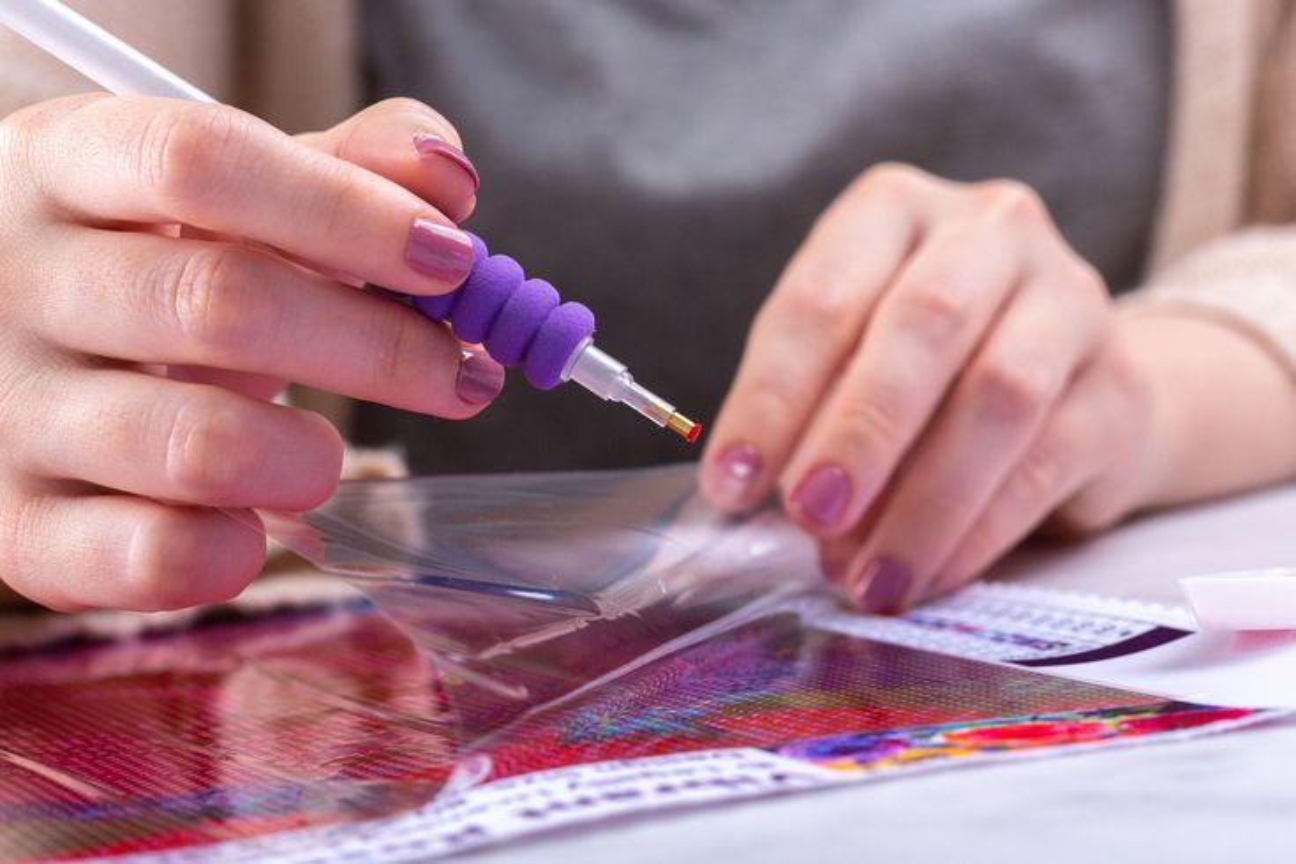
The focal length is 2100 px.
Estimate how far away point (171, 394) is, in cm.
35.5
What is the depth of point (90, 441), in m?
0.36
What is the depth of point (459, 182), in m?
0.35
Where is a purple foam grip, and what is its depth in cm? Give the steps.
Pixel: (513, 316)
Opposite edges: (418, 297), (573, 351)
Span in the image = sqrt((573 - 418)^2 + (351 - 297)^2) = 164 px
Real span ≈ 2.7 cm
Depth = focal length * real span / span in the image = 2100 * 2.7 / 164 = 34.6 cm
